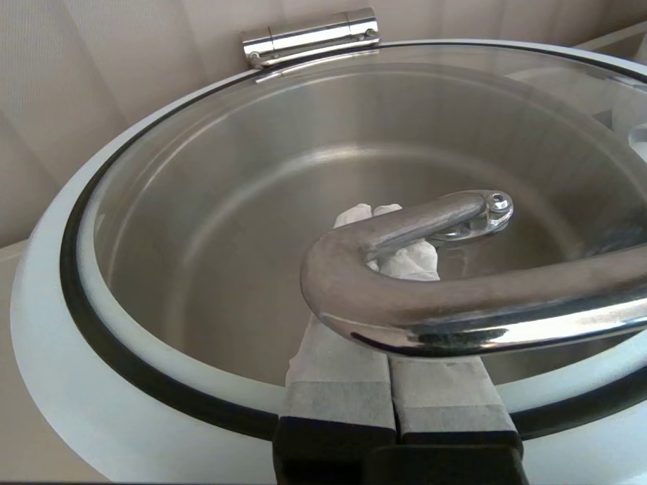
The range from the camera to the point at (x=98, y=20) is 342 millimetres.
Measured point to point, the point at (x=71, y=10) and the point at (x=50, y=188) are 155 millimetres apart.
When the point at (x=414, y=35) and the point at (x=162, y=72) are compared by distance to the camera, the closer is the point at (x=162, y=72).
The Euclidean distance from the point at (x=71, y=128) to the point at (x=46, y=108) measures 23 millimetres.
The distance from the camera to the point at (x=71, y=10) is 332 millimetres.
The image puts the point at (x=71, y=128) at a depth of 385 millimetres.
